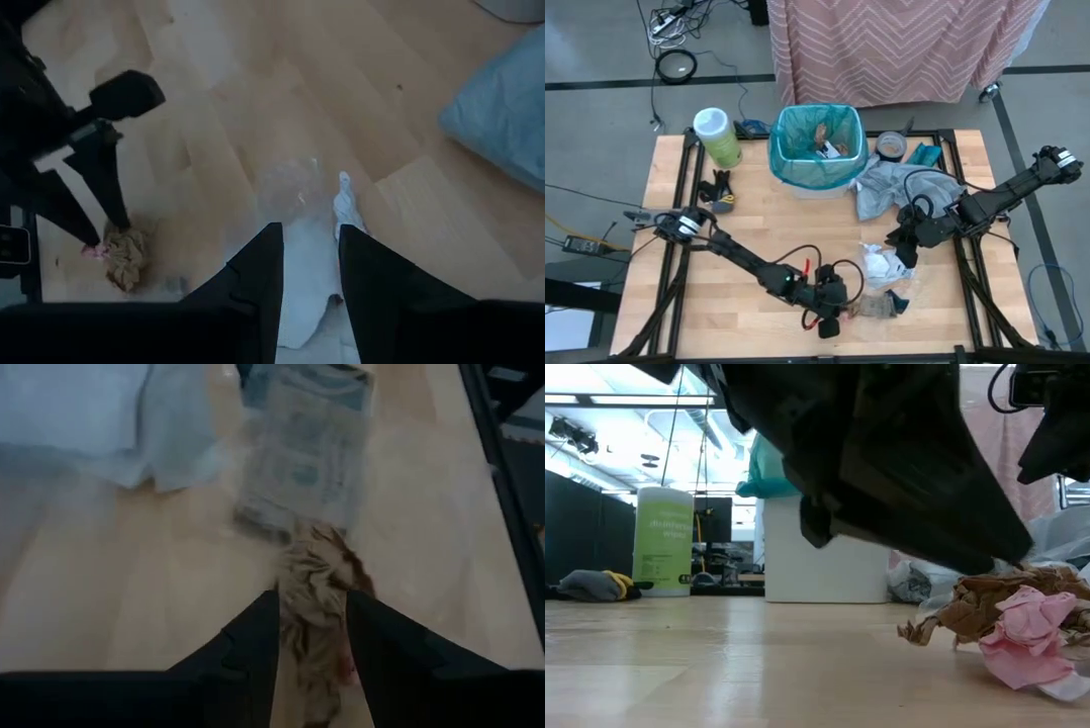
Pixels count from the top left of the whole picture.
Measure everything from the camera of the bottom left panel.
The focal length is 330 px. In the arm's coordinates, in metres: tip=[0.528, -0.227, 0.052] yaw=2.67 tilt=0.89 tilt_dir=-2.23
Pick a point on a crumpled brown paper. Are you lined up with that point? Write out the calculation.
Crumpled brown paper: pixel (314, 580)
Where the gripper would land, going straight down: (299, 625)
Gap right in the image ≈ 0.006 m
Gap up in the image ≈ 0.017 m
Image right, in the arm's axes = (cos(yaw), sin(yaw)) = (cos(2.67), sin(2.67)) = (-0.891, 0.454)
Image up, in the arm's axes = (-sin(yaw), cos(yaw)) = (-0.454, -0.891)
Move = gap right × image right + gap up × image up = 0.006 × (-0.891, 0.454) + 0.017 × (-0.454, -0.891) = (-0.013, -0.012) m
Goal = tip + move = (0.528, -0.227) + (-0.013, -0.012) = (0.515, -0.239) m
Distance to move = √((-0.013)² + (-0.012)²) = 0.018 m
Lined up (within 0.02 m)? 0.018 < 0.02, so yes
